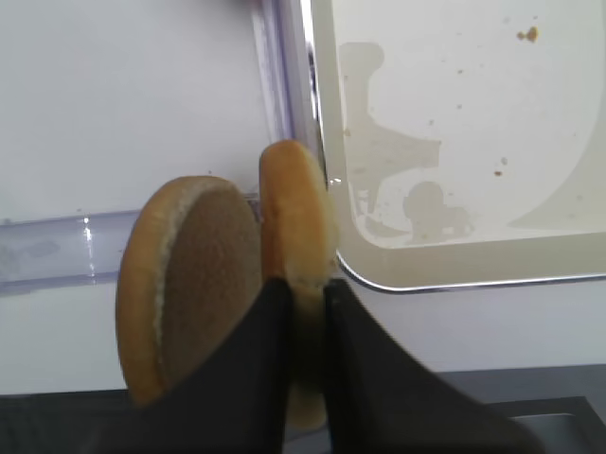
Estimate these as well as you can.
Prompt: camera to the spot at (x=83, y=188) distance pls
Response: Looks like 21.7 centimeters.

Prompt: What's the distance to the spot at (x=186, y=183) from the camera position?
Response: That's 15.6 centimeters.

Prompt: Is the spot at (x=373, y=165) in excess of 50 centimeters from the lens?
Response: no

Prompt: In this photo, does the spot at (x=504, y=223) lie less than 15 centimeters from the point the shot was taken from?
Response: no

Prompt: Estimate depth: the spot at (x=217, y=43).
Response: The depth is 19.4 centimeters.

